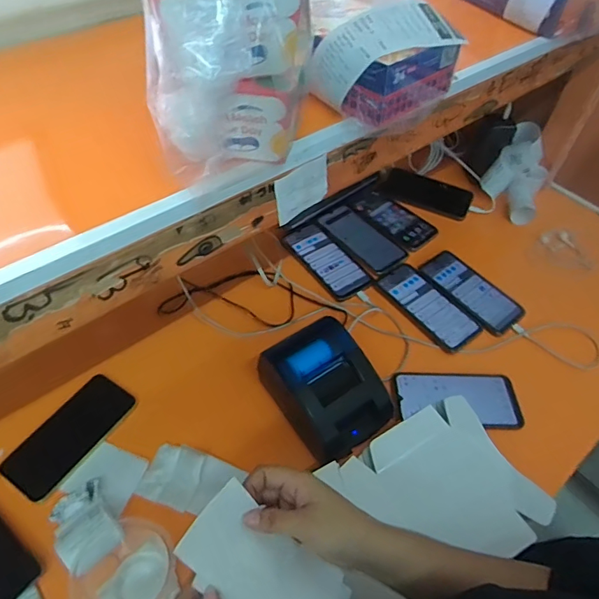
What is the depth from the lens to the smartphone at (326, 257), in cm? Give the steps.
Edge pixels: (295, 230), (357, 292)
Real size across the line of sight ≈ 15.0 cm
Apparent size = √((357 - 295)² + (292 - 230)²) = 88 px
Focal length ≈ 470 px
Depth = focal length · real size / apparent size = 470 · 15.0 / 88 = 80.1 cm
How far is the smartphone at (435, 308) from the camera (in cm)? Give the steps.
Edge pixels: (385, 274), (466, 343)
Real size across the line of sight ≈ 16.9 cm
Apparent size = √((466 - 385)² + (343 - 274)²) = 106 px
Depth = focal length · real size / apparent size = 470 · 16.9 / 106 = 74.9 cm
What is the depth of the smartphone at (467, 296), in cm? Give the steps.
Edge pixels: (433, 257), (512, 326)
Real size across the line of sight ≈ 17.3 cm
Apparent size = √((512 - 433)² + (326 - 257)²) = 105 px
Depth = focal length · real size / apparent size = 470 · 17.3 / 105 = 77.4 cm
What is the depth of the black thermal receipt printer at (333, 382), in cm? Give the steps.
Edge pixels: (288, 336), (363, 443)
Real size across the line of sight ≈ 16.6 cm
Apparent size = √((363 - 288)² + (443 - 336)²) = 131 px
Depth = focal length · real size / apparent size = 470 · 16.6 / 131 = 59.6 cm
